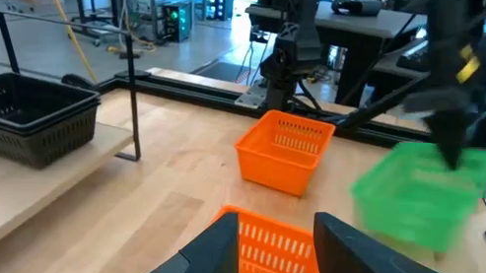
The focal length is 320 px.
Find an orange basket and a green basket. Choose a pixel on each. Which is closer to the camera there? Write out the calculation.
Orange basket: at (282, 146), depth ≈ 55.4 cm
Green basket: at (402, 190), depth ≈ 44.9 cm
Comparison: 44.9 < 55.4
Closer to the camera: green basket
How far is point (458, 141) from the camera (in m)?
0.37
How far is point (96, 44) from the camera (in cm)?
430.8
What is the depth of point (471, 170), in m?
0.39
